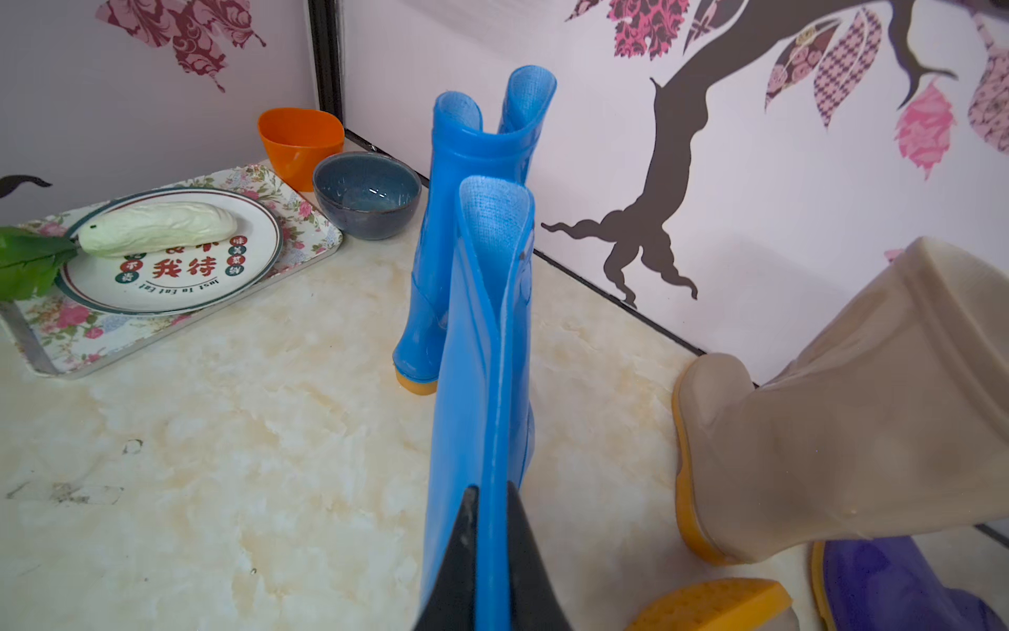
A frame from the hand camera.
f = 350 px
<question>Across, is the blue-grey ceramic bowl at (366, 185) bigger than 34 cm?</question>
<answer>no</answer>
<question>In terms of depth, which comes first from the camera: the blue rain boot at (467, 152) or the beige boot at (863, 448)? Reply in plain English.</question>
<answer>Of the two, the blue rain boot at (467, 152) and the beige boot at (863, 448), the one nearest the camera is the blue rain boot.</answer>
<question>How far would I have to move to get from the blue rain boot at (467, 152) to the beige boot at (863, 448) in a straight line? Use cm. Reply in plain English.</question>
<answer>The distance of the blue rain boot at (467, 152) from the beige boot at (863, 448) is about 28.1 cm.</answer>
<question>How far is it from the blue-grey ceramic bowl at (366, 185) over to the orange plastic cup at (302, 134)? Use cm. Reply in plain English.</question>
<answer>Going straight from the blue-grey ceramic bowl at (366, 185) to the orange plastic cup at (302, 134) covers 13.6 cm.</answer>
